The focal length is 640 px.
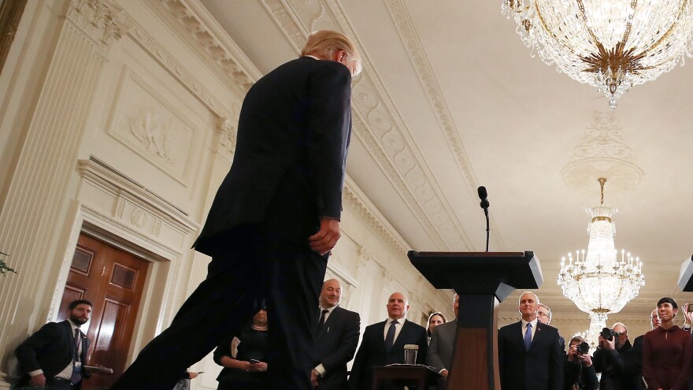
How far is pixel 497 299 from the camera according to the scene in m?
2.89

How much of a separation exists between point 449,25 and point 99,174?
4.05 metres

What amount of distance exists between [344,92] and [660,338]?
4.54 metres

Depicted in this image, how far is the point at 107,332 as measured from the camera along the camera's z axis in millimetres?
5766

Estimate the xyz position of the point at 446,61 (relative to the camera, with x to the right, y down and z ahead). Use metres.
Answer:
(1.21, -1.62, 7.71)

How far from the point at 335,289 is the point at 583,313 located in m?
13.6

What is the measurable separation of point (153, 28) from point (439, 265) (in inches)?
176

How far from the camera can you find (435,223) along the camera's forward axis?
1245cm

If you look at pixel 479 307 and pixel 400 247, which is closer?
pixel 479 307

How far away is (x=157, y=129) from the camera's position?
6.24 m

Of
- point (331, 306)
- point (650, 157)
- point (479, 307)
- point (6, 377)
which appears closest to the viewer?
point (479, 307)

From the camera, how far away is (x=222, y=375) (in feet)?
15.0

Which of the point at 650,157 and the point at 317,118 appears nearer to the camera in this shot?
the point at 317,118

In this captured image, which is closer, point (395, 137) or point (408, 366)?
point (408, 366)

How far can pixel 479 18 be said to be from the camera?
692 cm

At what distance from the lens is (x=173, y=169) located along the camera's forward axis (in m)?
6.47

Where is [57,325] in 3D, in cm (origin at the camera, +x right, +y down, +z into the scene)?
(-215, 96, 471)

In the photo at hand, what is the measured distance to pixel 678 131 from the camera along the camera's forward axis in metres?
8.64

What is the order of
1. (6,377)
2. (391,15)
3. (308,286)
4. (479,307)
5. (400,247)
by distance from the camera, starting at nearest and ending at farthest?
(308,286) → (479,307) → (6,377) → (391,15) → (400,247)

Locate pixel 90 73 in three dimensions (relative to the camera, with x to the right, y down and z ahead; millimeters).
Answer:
(-2170, -1027, 5375)

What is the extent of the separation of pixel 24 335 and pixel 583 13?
4918mm

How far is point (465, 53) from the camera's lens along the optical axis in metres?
7.54

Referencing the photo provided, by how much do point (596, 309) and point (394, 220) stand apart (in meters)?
4.24
